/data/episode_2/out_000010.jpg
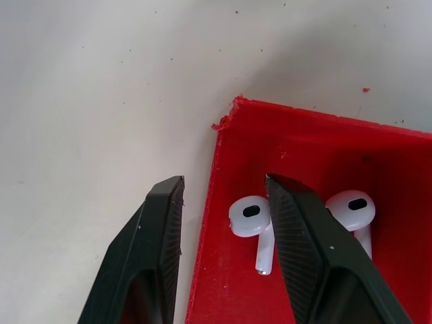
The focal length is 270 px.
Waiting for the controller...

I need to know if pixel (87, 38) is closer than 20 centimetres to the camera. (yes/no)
yes
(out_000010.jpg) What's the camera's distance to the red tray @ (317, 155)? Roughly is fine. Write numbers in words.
eleven centimetres
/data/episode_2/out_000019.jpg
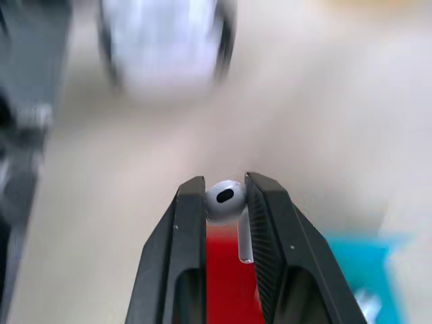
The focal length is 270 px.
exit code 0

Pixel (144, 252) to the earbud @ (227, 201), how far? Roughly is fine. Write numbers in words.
four centimetres
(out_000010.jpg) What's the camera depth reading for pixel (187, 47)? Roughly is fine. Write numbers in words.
twelve centimetres
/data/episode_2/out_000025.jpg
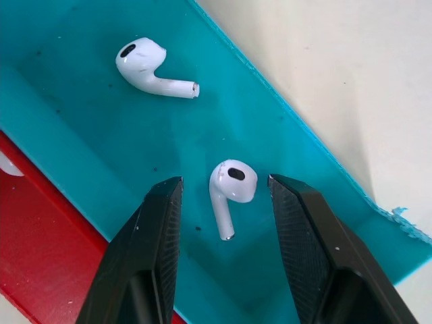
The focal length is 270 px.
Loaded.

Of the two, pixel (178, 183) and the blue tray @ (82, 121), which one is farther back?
the blue tray @ (82, 121)
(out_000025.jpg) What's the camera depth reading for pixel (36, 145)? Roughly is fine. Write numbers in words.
nine centimetres
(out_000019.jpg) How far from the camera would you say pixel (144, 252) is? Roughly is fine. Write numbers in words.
six centimetres
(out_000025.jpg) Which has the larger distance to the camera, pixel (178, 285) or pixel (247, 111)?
pixel (247, 111)
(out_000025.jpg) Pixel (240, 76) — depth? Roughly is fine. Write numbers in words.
eleven centimetres
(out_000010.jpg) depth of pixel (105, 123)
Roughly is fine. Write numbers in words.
twelve centimetres
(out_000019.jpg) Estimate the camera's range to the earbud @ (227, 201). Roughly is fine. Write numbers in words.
nine centimetres
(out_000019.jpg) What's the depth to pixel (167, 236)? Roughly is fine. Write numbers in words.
seven centimetres
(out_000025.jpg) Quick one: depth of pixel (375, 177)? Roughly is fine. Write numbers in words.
twelve centimetres
